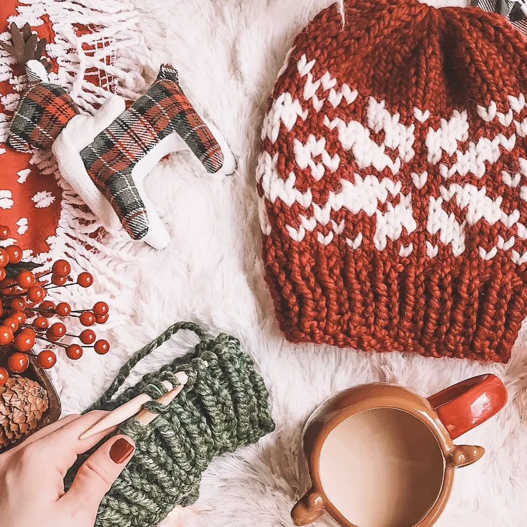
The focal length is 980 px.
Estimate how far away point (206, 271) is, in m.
0.67
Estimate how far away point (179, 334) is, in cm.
66.9
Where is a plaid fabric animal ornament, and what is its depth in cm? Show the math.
Position in the image: (132, 151)
Edges: (61, 174), (213, 126)
Size in pixels = √((213 - 61)² + (174 - 126)²) = 159 px
Real size ≈ 10.2 cm
Depth = focal length · real size / size in pixels = 980 · 10.2 / 159 = 62.9 cm
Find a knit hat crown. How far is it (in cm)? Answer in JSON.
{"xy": [408, 178], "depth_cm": 65.2}
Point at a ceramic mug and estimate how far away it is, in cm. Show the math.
Position in the image: (391, 460)
Edges: (297, 525), (497, 378)
Size in pixels = √((497 - 297)² + (525 - 378)²) = 248 px
Real size ≈ 16.0 cm
Depth = focal length · real size / size in pixels = 980 · 16.0 / 248 = 63.2 cm
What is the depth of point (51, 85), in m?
0.64
